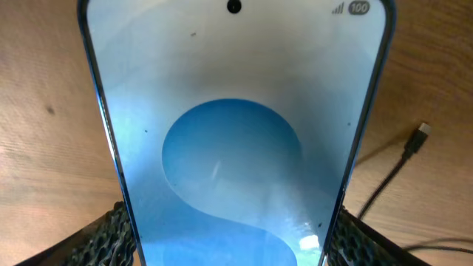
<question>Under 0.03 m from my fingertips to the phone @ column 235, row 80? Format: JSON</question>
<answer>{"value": false}</answer>
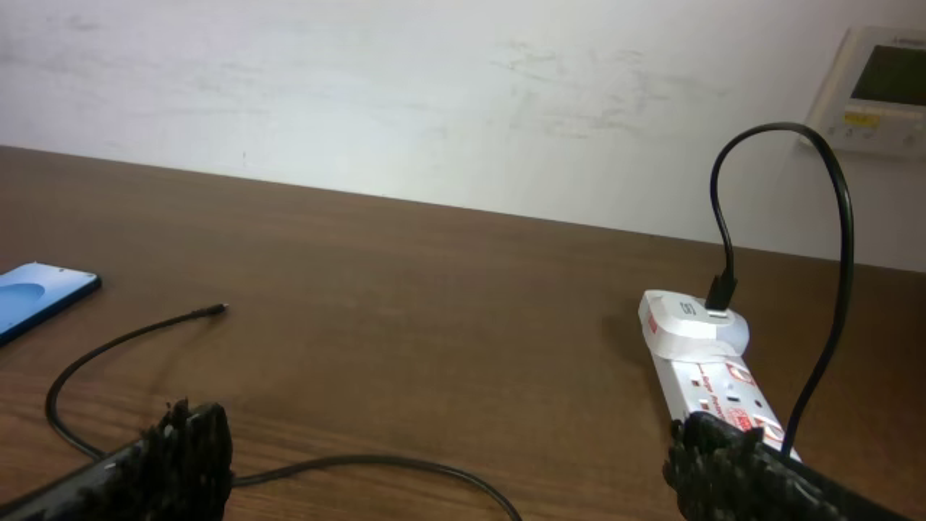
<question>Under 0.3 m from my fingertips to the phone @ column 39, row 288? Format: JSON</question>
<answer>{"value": false}</answer>
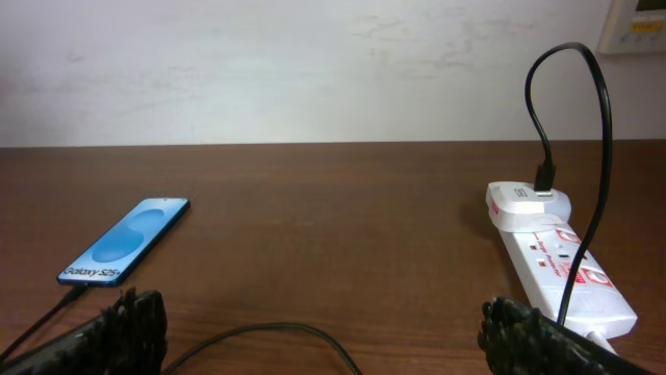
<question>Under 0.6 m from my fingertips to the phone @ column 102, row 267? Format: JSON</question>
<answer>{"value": true}</answer>
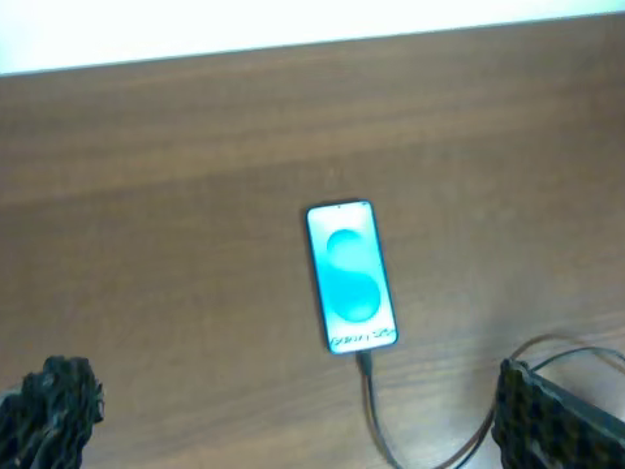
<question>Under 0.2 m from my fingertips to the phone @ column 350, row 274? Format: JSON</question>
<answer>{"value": false}</answer>
